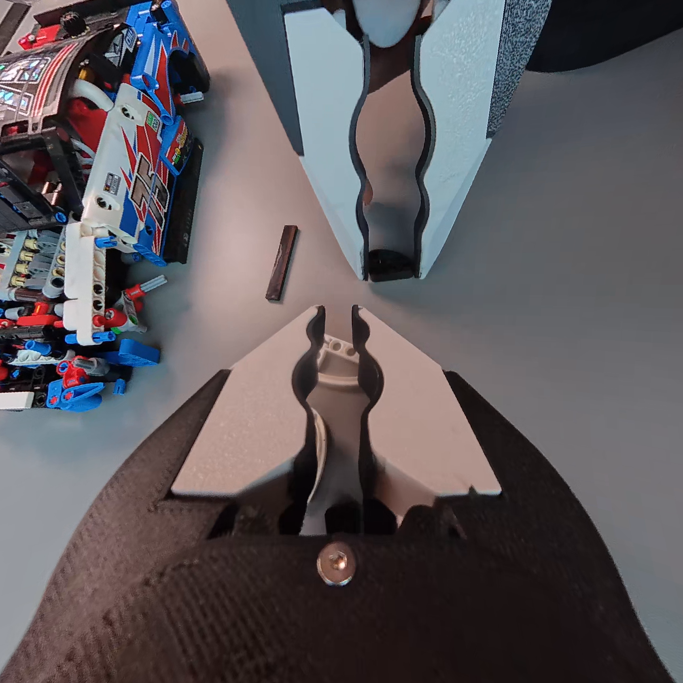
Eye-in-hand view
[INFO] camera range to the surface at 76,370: 6.4 inches.
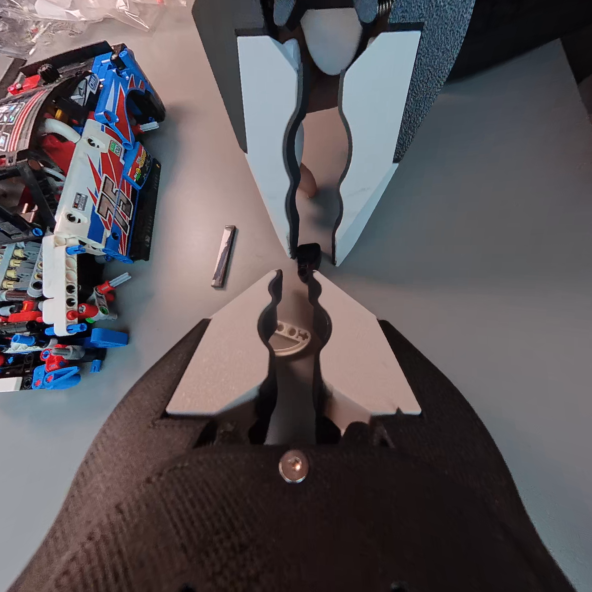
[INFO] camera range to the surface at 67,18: 11.8 inches.
